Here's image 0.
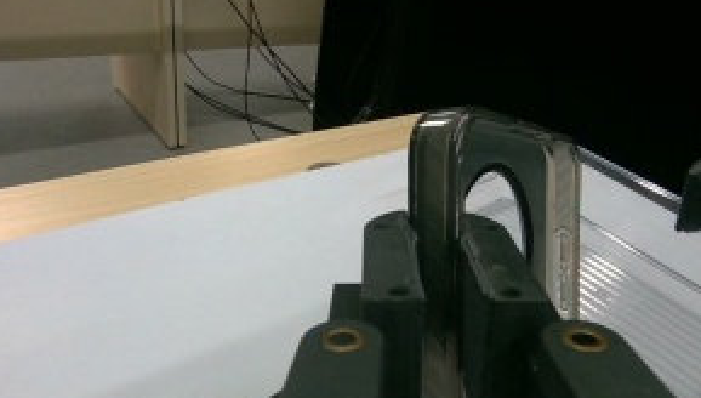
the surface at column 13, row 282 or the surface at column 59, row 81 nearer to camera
the surface at column 13, row 282
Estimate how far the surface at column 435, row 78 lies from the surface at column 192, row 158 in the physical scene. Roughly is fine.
1.1 m
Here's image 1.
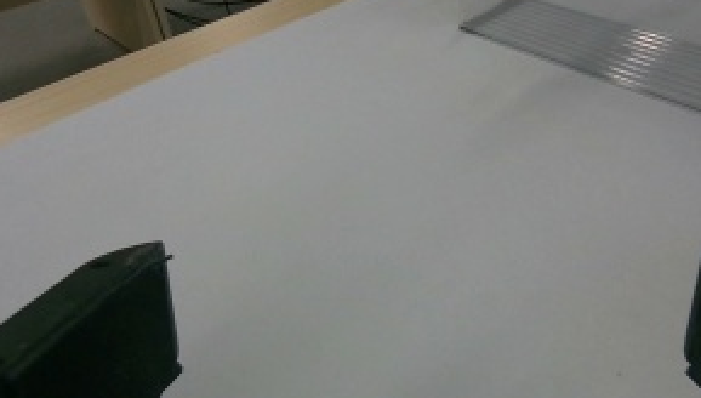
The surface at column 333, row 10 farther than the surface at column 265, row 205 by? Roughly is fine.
0.2 m
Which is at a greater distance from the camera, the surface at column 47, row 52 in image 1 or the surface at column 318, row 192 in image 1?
the surface at column 47, row 52 in image 1
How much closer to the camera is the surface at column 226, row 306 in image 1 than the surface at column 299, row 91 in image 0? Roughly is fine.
1.9 m
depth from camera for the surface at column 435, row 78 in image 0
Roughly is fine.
1.4 m
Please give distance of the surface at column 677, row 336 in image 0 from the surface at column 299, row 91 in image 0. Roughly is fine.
2.0 m
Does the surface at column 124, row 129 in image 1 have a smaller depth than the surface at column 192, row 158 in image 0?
yes
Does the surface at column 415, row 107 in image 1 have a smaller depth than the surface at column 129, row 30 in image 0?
yes
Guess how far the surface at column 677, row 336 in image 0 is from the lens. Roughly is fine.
0.3 m
